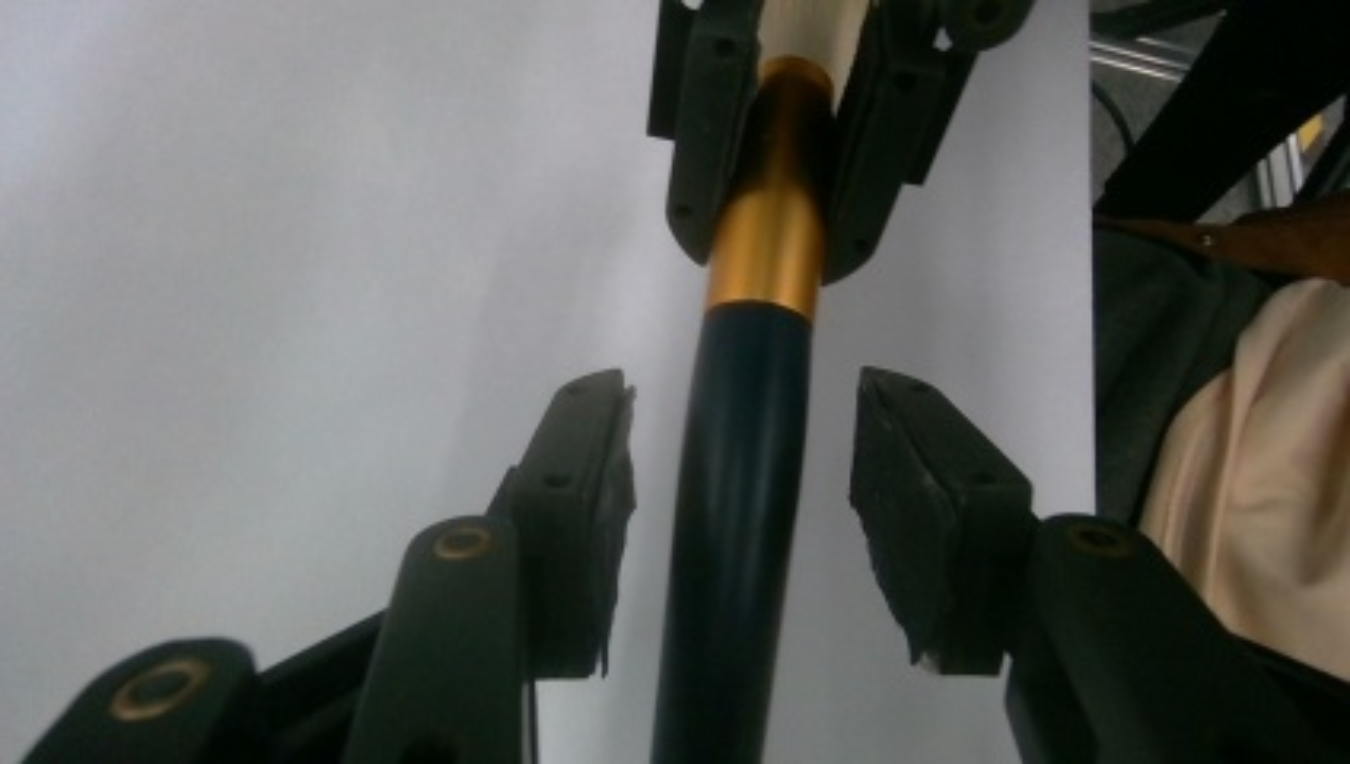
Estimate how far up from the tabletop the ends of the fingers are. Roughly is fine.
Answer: The drop is 0.05 m.
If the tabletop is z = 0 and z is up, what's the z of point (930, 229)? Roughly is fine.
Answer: It's 0.00 m up.
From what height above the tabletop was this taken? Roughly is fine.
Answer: It's 0.16 m up.
